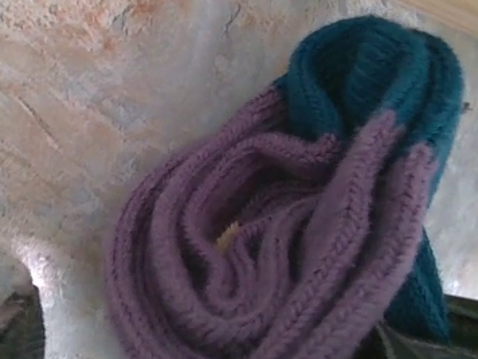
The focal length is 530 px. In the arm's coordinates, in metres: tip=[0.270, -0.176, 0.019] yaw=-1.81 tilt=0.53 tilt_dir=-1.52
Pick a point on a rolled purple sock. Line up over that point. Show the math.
Rolled purple sock: pixel (263, 262)
Spot straight below the gripper: (174, 312)
Gap right in the picture: about 0.005 m
Gap up in the picture: about 0.019 m
Picture right, in the arm's axes = (cos(yaw), sin(yaw)) = (cos(-1.81), sin(-1.81)) = (-0.237, -0.972)
Picture up, in the arm's axes = (-sin(yaw), cos(yaw)) = (0.972, -0.237)
Move = gap right * picture right + gap up * picture up = 0.005 * (-0.237, -0.972) + 0.019 * (0.972, -0.237) = (0.017, -0.009) m
Target = tip + move = (0.270, -0.176) + (0.017, -0.009) = (0.287, -0.185) m
Distance to move = sqrt(0.017^2 + (-0.009)^2) = 0.019 m
Lined up before the move (within 0.02 m)? 0.019 < 0.02, so yes
